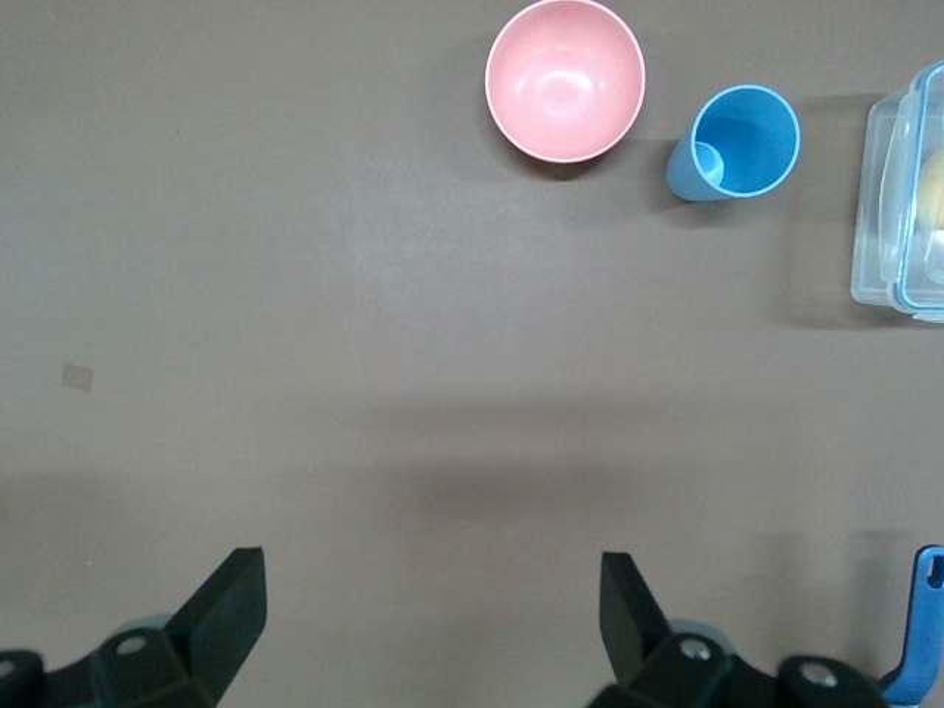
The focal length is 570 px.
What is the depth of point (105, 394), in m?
0.568
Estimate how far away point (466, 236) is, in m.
0.549
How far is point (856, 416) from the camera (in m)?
0.561
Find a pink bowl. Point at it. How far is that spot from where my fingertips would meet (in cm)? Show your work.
Where the fingertips would meet: at (438, 564), depth ≈ 16.4 cm
Pink bowl: at (565, 70), depth ≈ 51.8 cm
Forward = object depth - fingertip depth = 51.8 - 16.4 = 35.4 cm
Right of the fingertips ≈ 9.3 cm
Down from the fingertips ≈ -32.1 cm
Distance = √(forward² + right² + down²) = √(35.4² + 9.3² + (-32.1)²) = 48.7 cm
